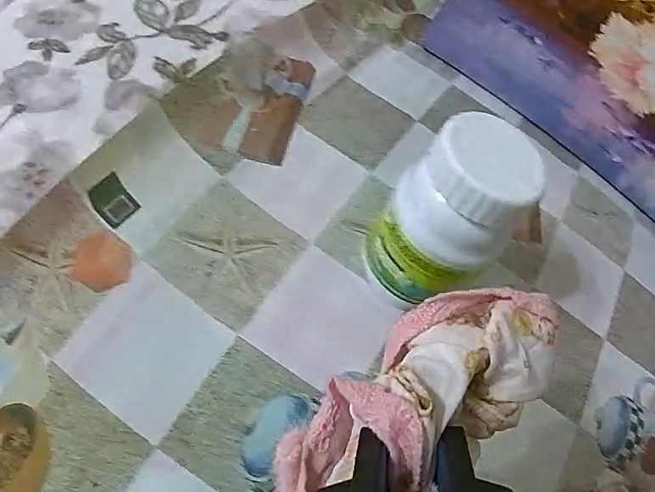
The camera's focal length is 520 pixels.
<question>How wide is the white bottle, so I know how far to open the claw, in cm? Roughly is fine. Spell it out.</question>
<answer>Five centimetres.</answer>
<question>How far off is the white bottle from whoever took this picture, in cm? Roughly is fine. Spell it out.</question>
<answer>Twenty-one centimetres.</answer>
